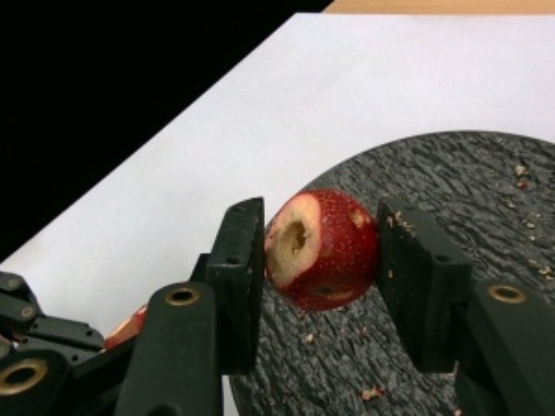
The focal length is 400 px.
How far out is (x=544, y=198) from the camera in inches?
7.59

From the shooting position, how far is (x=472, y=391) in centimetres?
6.5

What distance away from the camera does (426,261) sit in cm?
7.5

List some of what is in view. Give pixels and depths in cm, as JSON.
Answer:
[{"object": "crumb-dotted plate", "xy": [548, 232], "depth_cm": 18.4}]

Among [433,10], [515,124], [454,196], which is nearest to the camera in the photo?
[454,196]

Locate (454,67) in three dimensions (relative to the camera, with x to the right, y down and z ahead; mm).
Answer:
(144, -115, 323)

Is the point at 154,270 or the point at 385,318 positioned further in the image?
the point at 154,270

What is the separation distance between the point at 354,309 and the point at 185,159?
11.28 inches

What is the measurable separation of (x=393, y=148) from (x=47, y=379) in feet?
0.783

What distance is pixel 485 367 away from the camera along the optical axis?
6.2 cm

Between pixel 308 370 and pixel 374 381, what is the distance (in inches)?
1.34

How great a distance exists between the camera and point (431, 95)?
315 millimetres

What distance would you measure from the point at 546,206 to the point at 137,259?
30.9 centimetres

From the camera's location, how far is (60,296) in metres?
0.377

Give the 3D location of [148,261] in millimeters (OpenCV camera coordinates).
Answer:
(-111, 46, 349)

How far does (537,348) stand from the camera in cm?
5.4

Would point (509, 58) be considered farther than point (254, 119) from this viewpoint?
No

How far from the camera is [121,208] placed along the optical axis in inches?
17.17
